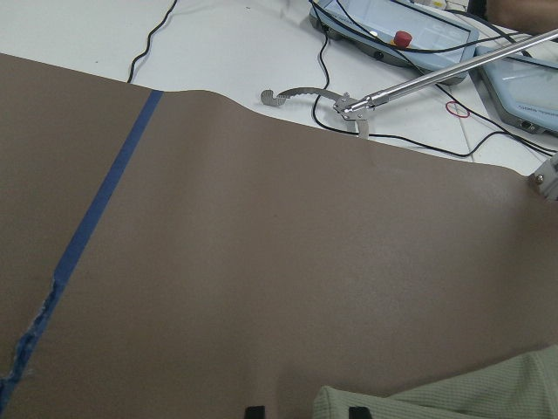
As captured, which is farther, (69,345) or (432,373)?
(432,373)

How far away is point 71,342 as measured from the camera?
21.5 cm

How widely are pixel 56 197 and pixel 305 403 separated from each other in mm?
205

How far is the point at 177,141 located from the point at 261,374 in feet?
0.633

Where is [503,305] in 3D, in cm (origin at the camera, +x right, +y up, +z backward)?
(16.2, -6.8, -29.3)

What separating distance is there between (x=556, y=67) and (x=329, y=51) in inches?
18.49

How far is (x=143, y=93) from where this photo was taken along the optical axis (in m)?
0.357

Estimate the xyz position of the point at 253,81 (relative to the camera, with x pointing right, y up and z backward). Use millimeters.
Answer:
(-38, 190, -591)

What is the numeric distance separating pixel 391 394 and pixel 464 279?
4.45 inches

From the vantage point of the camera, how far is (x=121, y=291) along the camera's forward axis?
0.784ft

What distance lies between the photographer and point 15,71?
34.1 cm

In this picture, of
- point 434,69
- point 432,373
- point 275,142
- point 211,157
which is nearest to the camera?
point 432,373

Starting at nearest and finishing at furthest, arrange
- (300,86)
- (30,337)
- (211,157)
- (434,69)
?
1. (30,337)
2. (211,157)
3. (300,86)
4. (434,69)

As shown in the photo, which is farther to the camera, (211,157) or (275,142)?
(275,142)

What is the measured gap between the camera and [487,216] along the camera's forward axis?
1.150ft

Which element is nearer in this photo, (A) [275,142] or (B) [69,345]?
(B) [69,345]

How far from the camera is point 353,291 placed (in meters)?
0.273

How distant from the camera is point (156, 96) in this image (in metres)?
0.359

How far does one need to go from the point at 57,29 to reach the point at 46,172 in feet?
1.303

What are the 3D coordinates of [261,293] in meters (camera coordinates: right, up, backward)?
(-0.011, -0.052, -0.258)

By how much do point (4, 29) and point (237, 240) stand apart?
507 millimetres

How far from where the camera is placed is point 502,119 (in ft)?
2.197

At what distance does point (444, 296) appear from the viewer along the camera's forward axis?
0.942 feet
